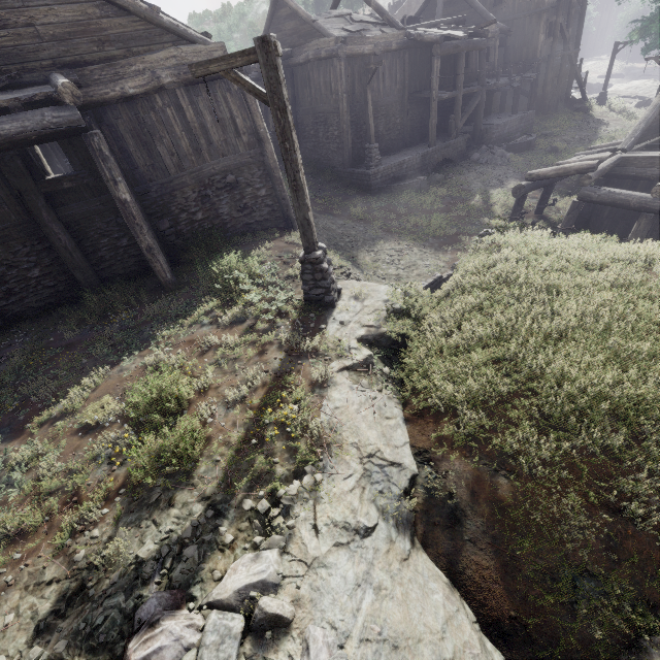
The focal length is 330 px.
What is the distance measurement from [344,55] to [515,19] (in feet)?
60.6

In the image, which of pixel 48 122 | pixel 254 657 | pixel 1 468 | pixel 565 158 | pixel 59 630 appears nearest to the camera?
pixel 254 657

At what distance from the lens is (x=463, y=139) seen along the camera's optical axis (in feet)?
69.4

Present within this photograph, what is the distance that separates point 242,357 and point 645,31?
143 feet

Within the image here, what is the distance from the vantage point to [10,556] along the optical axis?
412 centimetres

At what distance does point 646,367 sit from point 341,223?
13.9m

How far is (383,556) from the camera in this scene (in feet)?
12.3

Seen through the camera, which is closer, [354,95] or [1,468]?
[1,468]

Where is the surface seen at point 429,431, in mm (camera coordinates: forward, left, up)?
(4883, -1472, -1503)

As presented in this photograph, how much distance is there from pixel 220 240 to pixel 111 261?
132 inches

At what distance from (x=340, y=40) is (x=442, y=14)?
14277 millimetres

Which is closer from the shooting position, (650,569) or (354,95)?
(650,569)

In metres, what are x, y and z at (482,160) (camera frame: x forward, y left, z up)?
(21.58, -9.95, 11.09)

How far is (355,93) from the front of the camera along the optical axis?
18359 mm

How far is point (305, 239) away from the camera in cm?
697

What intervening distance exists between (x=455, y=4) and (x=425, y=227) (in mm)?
20803

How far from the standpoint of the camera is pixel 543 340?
502 cm

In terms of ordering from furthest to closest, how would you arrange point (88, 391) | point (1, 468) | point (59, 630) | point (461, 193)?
1. point (461, 193)
2. point (88, 391)
3. point (1, 468)
4. point (59, 630)

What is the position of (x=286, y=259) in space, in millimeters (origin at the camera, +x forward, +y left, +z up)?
(10148, 1348, 2172)

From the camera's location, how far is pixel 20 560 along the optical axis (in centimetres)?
409

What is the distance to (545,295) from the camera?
578 centimetres

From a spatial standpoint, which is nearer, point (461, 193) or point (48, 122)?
point (48, 122)

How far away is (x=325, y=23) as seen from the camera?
1725 cm
